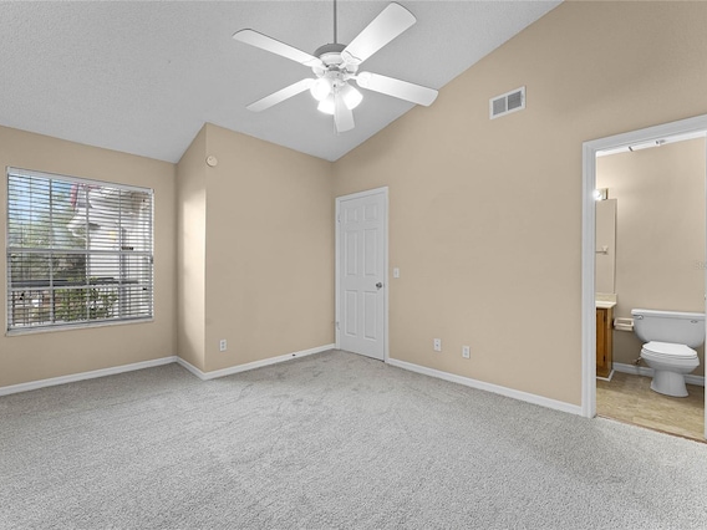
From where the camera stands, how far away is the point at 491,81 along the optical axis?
10.9ft

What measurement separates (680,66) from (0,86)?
497cm

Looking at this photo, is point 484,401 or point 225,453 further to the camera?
point 484,401

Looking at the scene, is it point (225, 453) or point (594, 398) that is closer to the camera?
point (225, 453)

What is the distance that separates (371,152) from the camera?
14.5 ft

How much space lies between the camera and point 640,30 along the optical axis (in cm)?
258

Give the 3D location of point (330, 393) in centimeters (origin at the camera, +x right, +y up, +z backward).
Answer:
(-22, -120, -331)

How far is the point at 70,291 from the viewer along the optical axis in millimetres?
3592

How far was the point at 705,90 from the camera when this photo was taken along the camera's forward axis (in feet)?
7.83

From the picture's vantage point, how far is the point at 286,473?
2060 millimetres

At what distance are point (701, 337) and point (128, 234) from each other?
19.7ft

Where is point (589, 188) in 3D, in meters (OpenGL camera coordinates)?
(1.82, 0.59, -2.83)

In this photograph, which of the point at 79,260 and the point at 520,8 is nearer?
the point at 520,8

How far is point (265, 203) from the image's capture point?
4206 mm

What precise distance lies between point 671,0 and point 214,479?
4.19 metres

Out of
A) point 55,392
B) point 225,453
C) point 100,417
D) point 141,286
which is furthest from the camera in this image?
point 141,286

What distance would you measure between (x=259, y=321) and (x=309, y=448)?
2.05 m

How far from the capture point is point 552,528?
1673mm

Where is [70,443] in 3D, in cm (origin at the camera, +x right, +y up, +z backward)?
(-193, -121, -234)

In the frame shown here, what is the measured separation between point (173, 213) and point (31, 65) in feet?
6.34

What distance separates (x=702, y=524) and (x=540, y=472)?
26.1 inches

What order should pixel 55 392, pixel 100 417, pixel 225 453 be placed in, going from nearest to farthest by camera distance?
pixel 225 453 → pixel 100 417 → pixel 55 392

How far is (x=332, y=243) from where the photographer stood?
16.3ft
